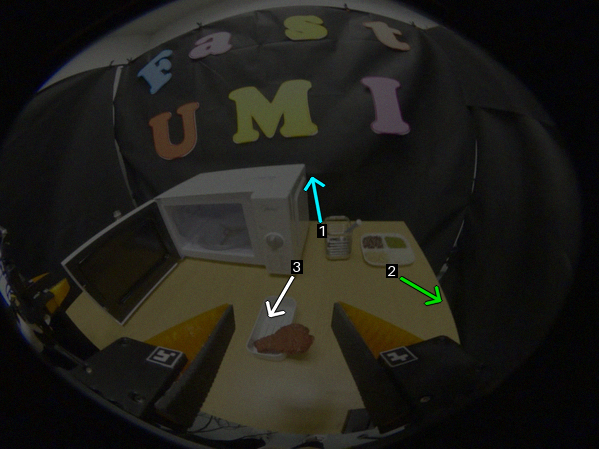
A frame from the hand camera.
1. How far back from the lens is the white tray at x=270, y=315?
~35.6 centimeters
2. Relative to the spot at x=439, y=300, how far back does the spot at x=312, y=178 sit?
~45.6 centimeters
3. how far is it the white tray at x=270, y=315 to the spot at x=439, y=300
~38.0 centimeters
